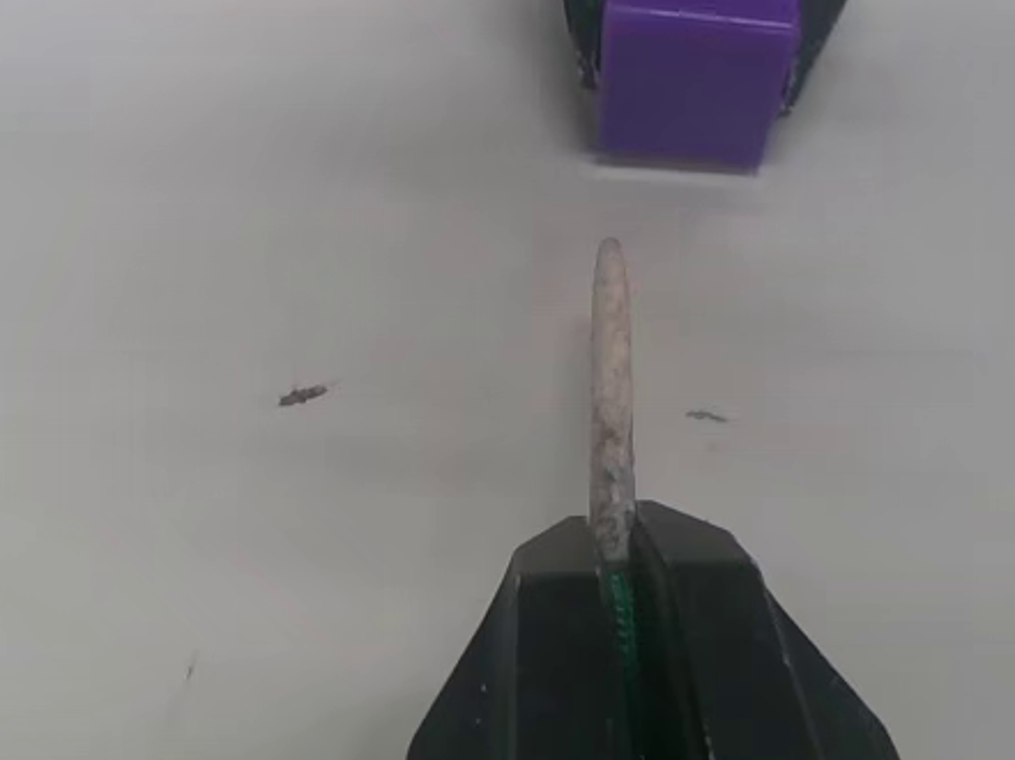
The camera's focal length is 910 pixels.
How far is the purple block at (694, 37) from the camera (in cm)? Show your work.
Actual size ≈ 2.9 cm
Edges: (603, 33), (798, 42)
Size in the image = √((798 − 603)² + (42 − 33)²) = 195 px
Distance from the camera = focal length × actual size ÷ size in the image = 910 × 2.9 ÷ 195 = 13.5 cm
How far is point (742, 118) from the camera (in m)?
0.145
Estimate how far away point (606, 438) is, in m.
0.099
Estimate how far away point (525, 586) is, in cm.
7.6
